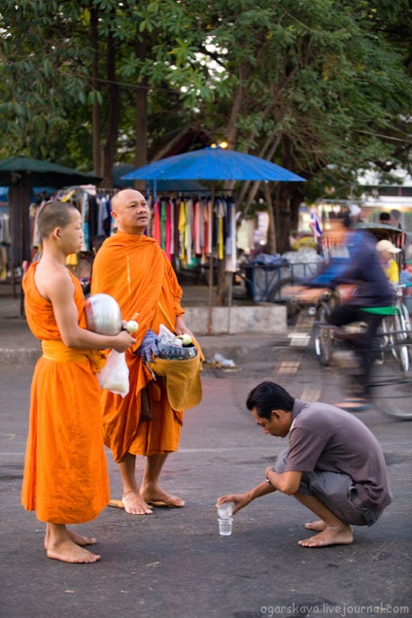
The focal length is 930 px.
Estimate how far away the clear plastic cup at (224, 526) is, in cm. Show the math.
Edges: (225, 518), (225, 536)
Physical span ≈ 9.2 cm
Span in the image = 536 - 518 = 18 px
Distance = focal length · physical span / span in the image = 930 · 9.2 / 18 = 475.3 cm
